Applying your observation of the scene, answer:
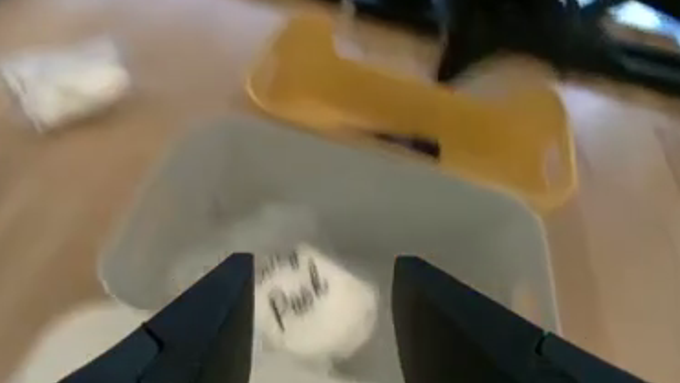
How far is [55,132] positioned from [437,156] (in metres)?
0.282

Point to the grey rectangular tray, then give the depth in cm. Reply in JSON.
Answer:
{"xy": [228, 180], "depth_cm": 33.8}

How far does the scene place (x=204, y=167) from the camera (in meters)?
0.320

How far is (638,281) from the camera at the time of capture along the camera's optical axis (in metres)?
0.431

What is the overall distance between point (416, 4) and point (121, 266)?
47.8 centimetres

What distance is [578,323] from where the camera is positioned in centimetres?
38.7

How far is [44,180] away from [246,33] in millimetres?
260

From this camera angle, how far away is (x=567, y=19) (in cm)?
39.3

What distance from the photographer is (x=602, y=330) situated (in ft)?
1.271

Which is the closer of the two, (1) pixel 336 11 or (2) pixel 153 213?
(2) pixel 153 213

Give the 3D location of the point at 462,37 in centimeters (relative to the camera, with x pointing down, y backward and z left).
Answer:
(-11.6, -45.8, -9.0)

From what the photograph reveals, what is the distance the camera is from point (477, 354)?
0.075 metres

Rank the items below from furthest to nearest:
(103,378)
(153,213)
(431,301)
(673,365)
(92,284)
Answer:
(673,365)
(92,284)
(153,213)
(431,301)
(103,378)

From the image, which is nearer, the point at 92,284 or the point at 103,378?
the point at 103,378

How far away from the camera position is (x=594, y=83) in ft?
2.106

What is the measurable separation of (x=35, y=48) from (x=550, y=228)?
16.74 inches

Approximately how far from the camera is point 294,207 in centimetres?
35.1

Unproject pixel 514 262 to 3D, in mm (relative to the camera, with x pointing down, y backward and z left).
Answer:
(37, -322, -89)
